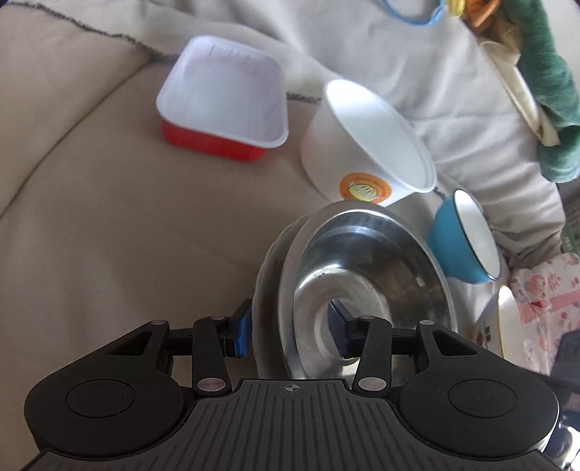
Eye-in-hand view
Q1. How far does the camera sit from the sofa seen at (108,218)? Answer in a sentence.
A1. The sofa seen at (108,218) lies at roughly 16.2 cm from the camera.

Q2. Is the spot at pixel (94,296) in front of the steel bowl seen at (367,287), as seen from the camera?
A2. Yes.

Q3. Please report the distance between the lens and the spot at pixel (408,89). Answer in a sentence.
A3. Judging by eye, the spot at pixel (408,89) is 39.5 cm from the camera.

Q4. Depth estimate for the spot at pixel (482,185), please. Answer in a sentence.
A4. Along the camera's viewing axis, the spot at pixel (482,185) is 52.3 cm out.

Q5. In the actual world, the steel bowl seen at (367,287) is how far from the sofa seen at (108,218)? Answer in a sentence.
A5. Measured point to point, the steel bowl seen at (367,287) and the sofa seen at (108,218) are 20.4 cm apart.

